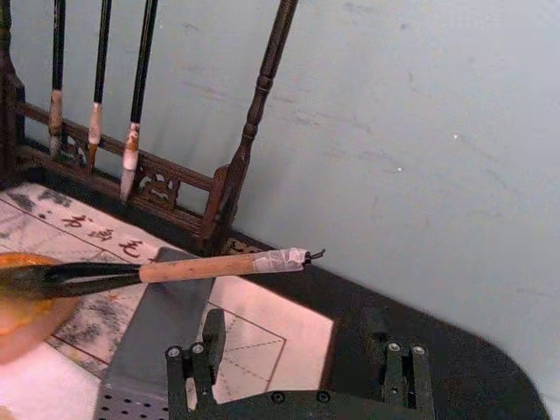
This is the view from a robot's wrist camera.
The brush at [210, 267] — depth? -> Somewhere near 0.225 m.
How far is the surface at [223, 45] from me, looking through this camera? -> It's about 0.387 m away.
I need to know if the surface at [521, 290] is closer than 0.24 m to the camera. (yes/no) -> no
Tell me the distance from the camera to the surface at [108, 320]. -> Around 0.280 m.
Pick the farther one: the surface at [496, 88] or the surface at [329, 284]. -> That would be the surface at [329, 284].
What's the z-distance of the surface at [537, 206] from the camera? -> Its depth is about 0.355 m.
